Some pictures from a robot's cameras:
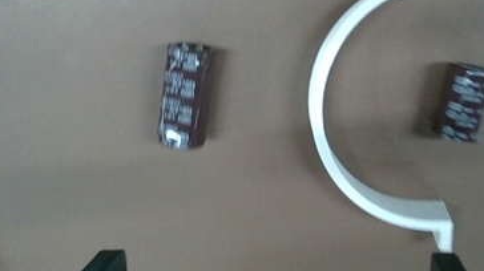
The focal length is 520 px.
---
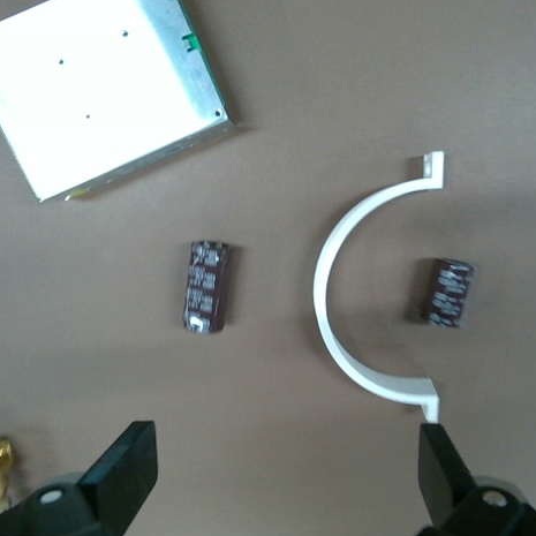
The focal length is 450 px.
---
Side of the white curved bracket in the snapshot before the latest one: right.
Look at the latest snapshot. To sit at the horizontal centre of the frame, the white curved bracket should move left.
